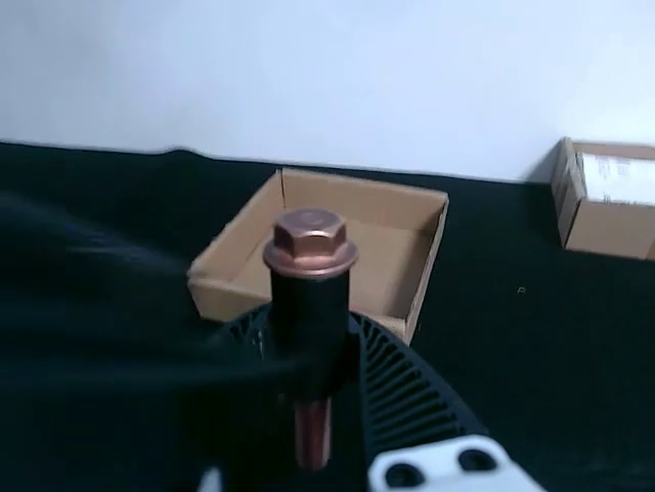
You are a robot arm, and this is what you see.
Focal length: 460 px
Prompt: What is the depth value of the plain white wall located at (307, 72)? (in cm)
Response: 44.8

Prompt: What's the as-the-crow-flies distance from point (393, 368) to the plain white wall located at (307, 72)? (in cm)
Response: 39.5

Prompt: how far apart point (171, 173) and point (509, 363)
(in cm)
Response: 39.2

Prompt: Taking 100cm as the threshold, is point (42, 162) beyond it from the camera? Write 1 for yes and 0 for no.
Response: 0

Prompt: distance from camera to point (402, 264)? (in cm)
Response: 38.0

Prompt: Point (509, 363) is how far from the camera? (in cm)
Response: 30.3

